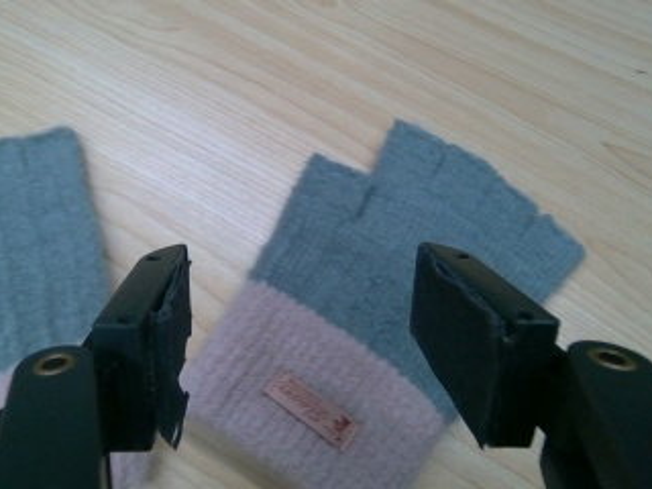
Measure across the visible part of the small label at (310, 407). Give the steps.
Actual size ≈ 3.4 cm
Opposite edges: (273, 379), (351, 438)
Size in the image = √((351 - 273)² + (438 - 379)²) = 98 px
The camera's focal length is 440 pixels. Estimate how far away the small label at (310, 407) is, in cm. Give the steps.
Distance = focal length · actual size / size in the image = 440 · 3.4 / 98 = 15.3 cm
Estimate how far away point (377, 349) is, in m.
0.170
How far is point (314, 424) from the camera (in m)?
0.158
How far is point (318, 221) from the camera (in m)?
0.191
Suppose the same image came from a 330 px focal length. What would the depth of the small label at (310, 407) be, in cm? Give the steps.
Distance = focal length · actual size / size in the image = 330 · 3.4 / 98 = 11.4 cm
